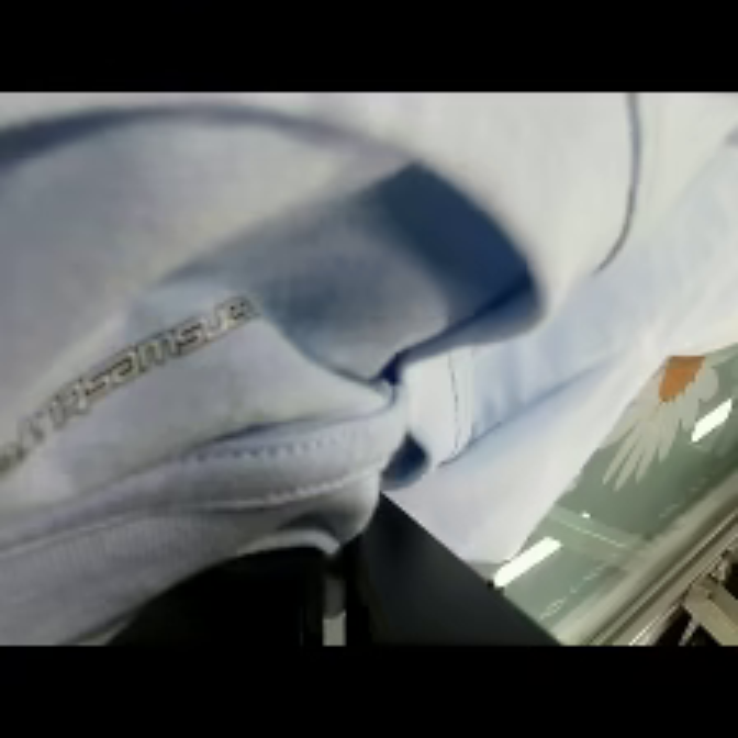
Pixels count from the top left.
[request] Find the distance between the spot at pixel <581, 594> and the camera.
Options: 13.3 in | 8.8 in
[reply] 13.3 in
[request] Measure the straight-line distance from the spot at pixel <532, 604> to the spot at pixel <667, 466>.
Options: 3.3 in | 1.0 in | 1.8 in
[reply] 3.3 in
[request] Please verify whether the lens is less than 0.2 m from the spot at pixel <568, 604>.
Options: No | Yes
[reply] No
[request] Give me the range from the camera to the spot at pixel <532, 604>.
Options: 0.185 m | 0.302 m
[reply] 0.302 m
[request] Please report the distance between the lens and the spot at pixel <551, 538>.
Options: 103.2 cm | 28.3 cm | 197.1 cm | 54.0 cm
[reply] 28.3 cm
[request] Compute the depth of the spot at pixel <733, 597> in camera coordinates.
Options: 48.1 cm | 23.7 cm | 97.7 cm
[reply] 48.1 cm
